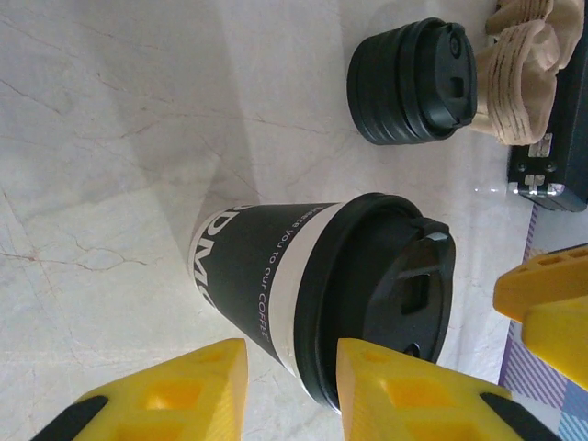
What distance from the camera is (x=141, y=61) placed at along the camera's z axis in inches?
7.17

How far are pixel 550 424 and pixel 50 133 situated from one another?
0.804 m

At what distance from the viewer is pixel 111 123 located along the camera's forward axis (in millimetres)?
177

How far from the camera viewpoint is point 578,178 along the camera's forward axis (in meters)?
0.507

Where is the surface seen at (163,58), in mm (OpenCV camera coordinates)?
(-66, -86, 189)

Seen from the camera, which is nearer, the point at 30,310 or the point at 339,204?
the point at 339,204

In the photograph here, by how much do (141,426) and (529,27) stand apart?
443mm

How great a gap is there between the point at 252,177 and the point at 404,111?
11.9 cm

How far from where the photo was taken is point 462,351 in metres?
0.489

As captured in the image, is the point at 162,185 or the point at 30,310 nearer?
the point at 30,310

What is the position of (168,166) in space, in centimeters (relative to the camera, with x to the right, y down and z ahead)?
(-6.6, -3.0, 19.8)

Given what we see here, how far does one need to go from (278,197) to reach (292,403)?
0.540 feet

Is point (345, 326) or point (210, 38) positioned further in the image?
point (210, 38)

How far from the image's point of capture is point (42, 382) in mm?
170

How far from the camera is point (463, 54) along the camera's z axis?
0.264 m

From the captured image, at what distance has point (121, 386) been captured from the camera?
6.6 centimetres

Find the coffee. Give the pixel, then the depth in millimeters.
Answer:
[276, 276], 132 millimeters

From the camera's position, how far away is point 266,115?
236 mm
